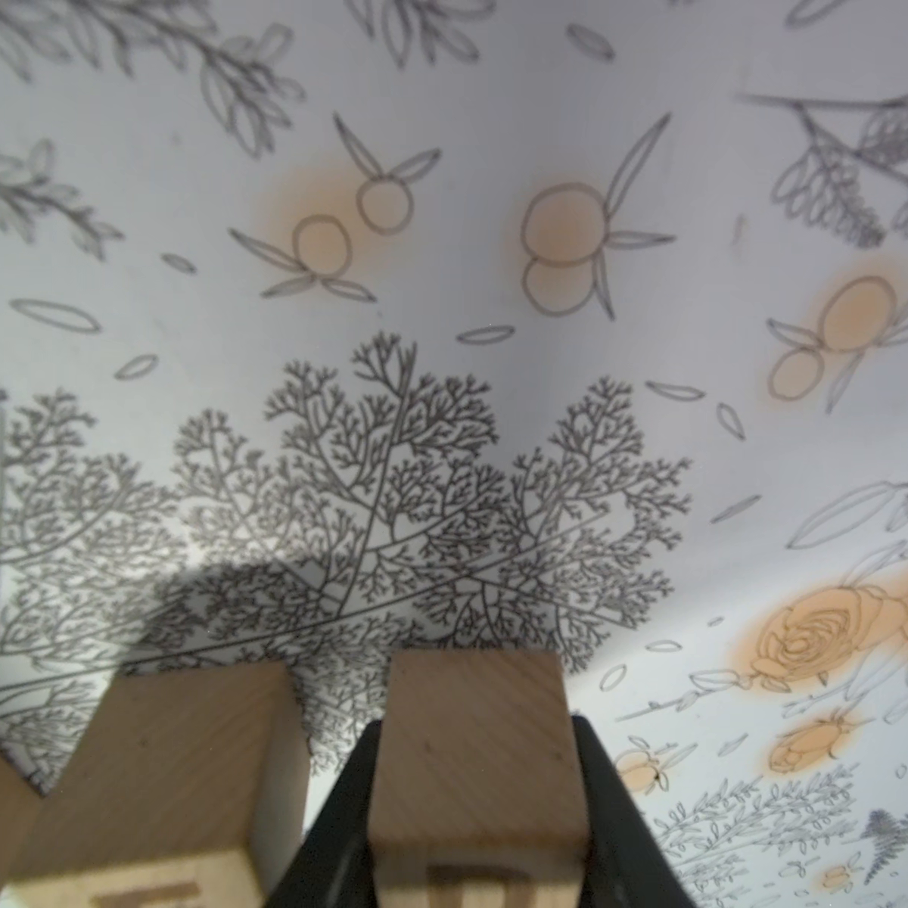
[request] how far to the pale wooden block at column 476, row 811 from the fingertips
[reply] 27 millimetres.
